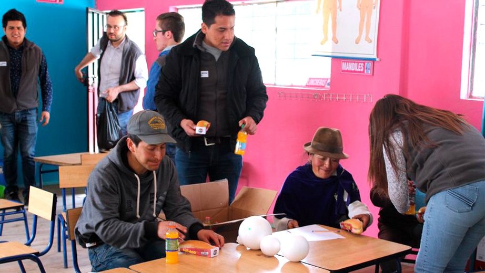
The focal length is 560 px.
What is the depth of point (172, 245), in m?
2.275
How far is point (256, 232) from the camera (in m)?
2.500
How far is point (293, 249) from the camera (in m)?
2.332
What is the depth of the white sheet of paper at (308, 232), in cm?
281.2
